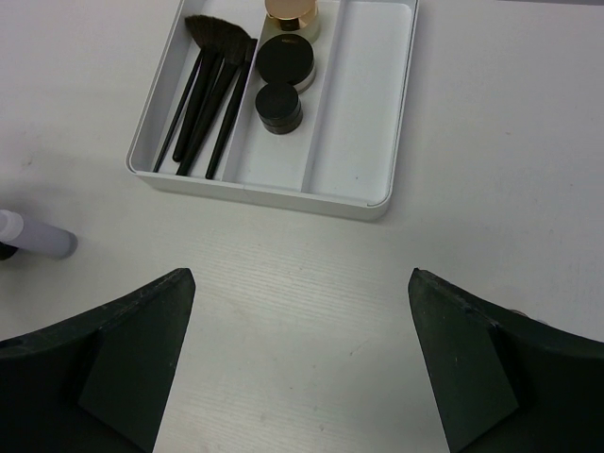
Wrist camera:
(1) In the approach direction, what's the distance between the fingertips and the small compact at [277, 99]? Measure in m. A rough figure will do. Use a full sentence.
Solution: Projected onto the approach axis, the distance from the fingertips to the small compact at [277, 99] comes to 0.26 meters.
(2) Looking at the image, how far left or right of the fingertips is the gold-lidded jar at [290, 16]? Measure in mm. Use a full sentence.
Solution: The left-right offset of the gold-lidded jar at [290, 16] with respect to the end effector is 11 millimeters to the left.
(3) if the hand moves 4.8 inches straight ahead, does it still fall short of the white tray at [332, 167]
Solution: yes
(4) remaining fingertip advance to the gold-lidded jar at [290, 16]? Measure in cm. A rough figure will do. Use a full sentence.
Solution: To be level with the gold-lidded jar at [290, 16], the gripper must still advance 34 centimeters.
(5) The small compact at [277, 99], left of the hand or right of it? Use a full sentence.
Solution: To center on the small compact at [277, 99], the arm must translate left.
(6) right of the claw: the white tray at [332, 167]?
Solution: yes
